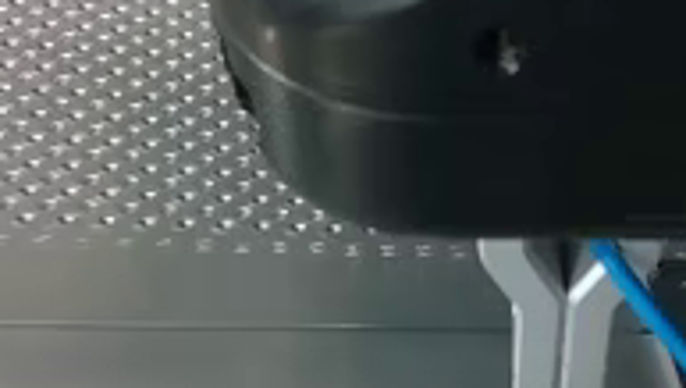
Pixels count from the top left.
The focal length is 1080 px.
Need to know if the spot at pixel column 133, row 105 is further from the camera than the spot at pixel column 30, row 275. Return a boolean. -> true
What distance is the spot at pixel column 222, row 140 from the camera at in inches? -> ~25.6in
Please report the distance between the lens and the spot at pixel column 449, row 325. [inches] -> ~22.6in
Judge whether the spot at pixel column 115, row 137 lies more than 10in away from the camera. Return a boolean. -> true
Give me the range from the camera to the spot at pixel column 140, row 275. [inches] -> ~22.6in
